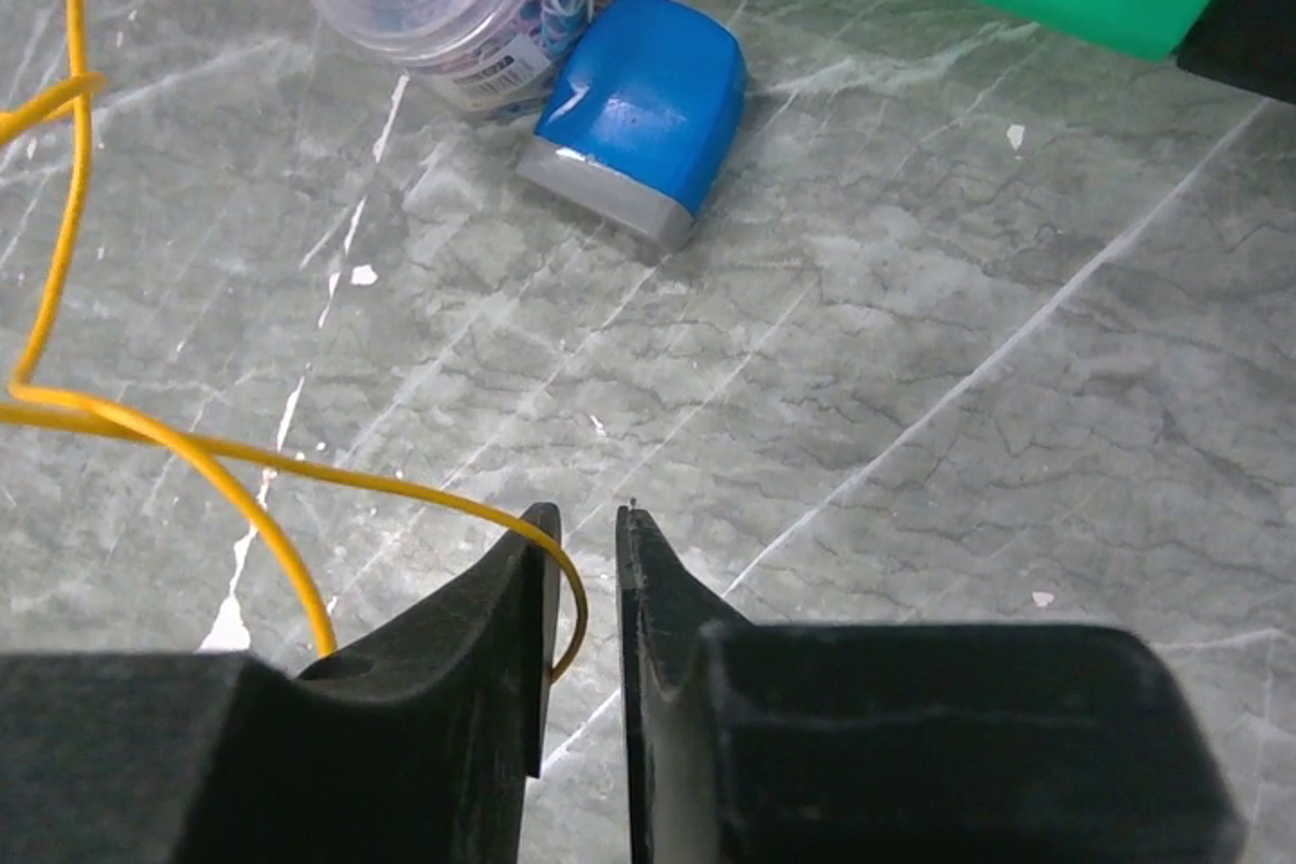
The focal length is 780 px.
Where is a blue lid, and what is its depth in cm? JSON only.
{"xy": [645, 107], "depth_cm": 18.4}
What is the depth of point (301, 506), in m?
0.244
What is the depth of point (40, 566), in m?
0.278
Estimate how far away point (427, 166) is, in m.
0.226
